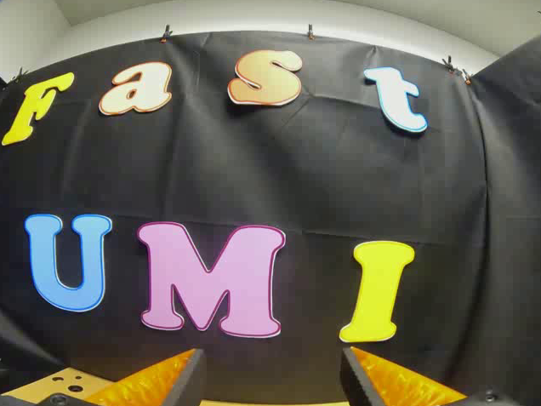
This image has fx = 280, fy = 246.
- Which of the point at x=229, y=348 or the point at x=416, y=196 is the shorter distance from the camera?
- the point at x=229, y=348
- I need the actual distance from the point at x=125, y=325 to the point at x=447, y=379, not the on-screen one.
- approx. 973 millimeters
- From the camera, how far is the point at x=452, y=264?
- approx. 635 millimeters
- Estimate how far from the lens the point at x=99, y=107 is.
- approx. 655 millimeters
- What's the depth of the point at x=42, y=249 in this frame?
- approx. 529 millimeters
